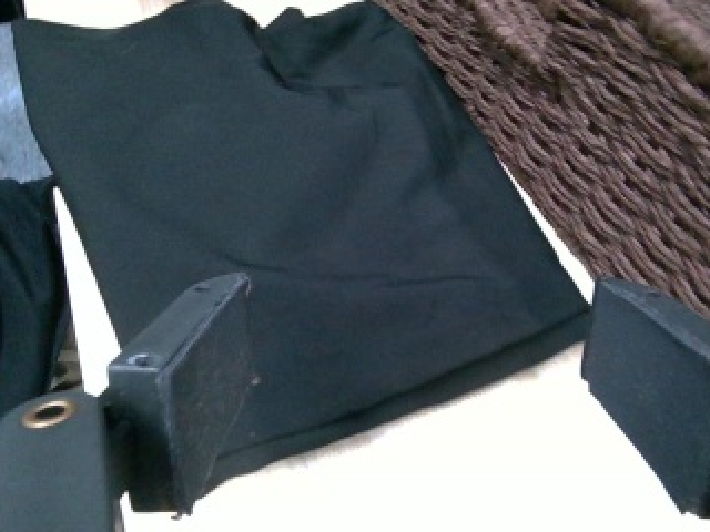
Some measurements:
depth check: pixel <529, 382> beyond pixel <648, 349>? -> yep
depth check: pixel <347, 504> beyond pixel <529, 182>? -> nope
depth check: pixel <80, 178> beyond pixel <666, 468>? -> yep
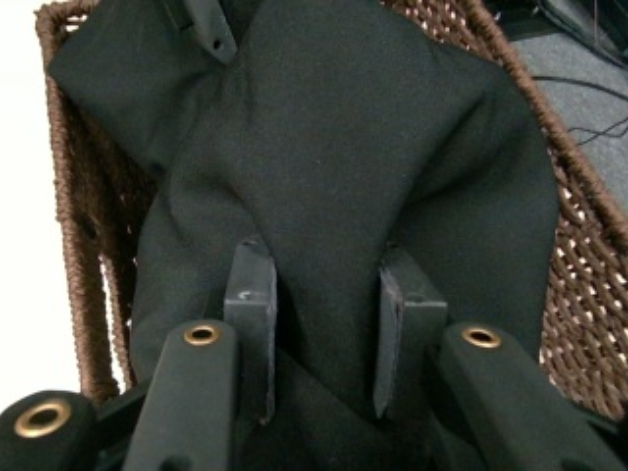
depth check: pixel <403, 134> beyond pixel <587, 112>? -> nope
depth check: pixel <289, 69> beyond pixel <552, 65>? -> nope
depth check: pixel <621, 199> beyond pixel <260, 193>? -> yep
